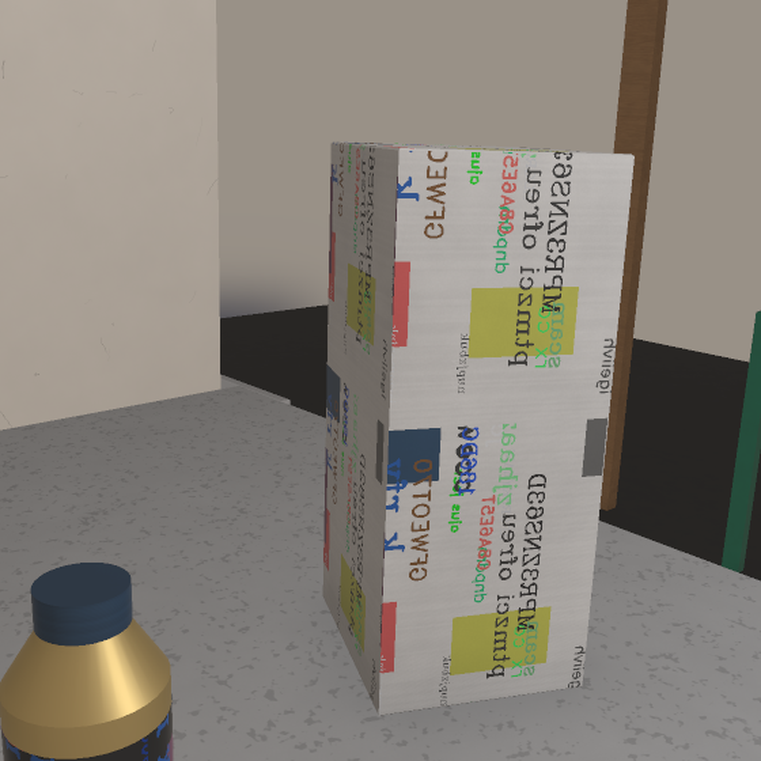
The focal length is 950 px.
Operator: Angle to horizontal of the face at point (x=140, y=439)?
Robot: around 0 deg
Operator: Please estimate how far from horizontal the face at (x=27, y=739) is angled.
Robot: around 90 deg
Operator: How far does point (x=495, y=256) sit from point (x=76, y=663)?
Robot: around 0.21 m
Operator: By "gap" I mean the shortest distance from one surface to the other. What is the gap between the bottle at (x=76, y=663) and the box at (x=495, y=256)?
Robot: around 0.11 m
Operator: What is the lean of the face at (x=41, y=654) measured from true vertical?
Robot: around 32 deg
